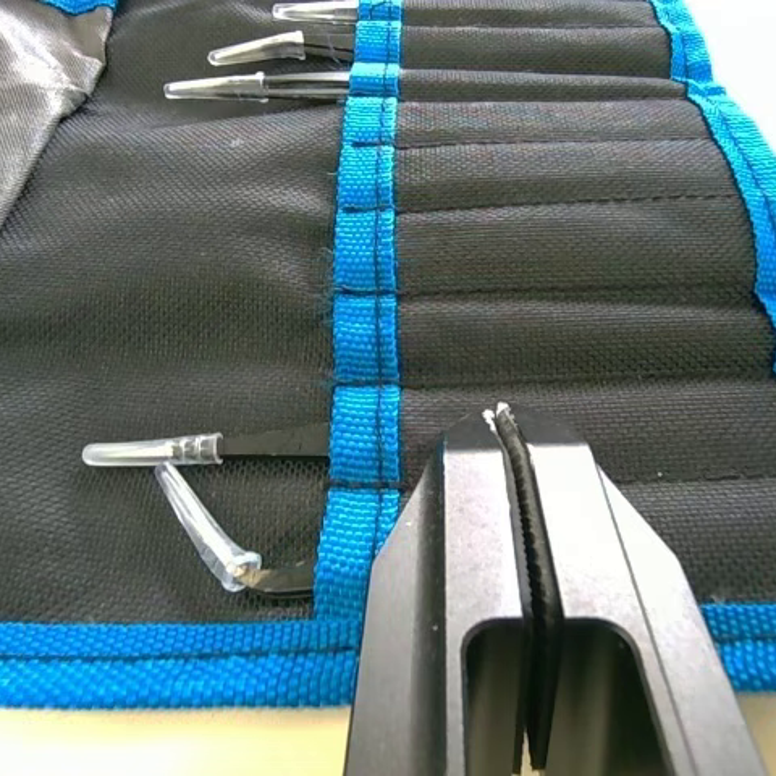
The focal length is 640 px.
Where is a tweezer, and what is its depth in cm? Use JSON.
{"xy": [298, 44], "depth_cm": 16.0}
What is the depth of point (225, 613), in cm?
9.0
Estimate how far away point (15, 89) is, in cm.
14.9
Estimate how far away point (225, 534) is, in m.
0.096
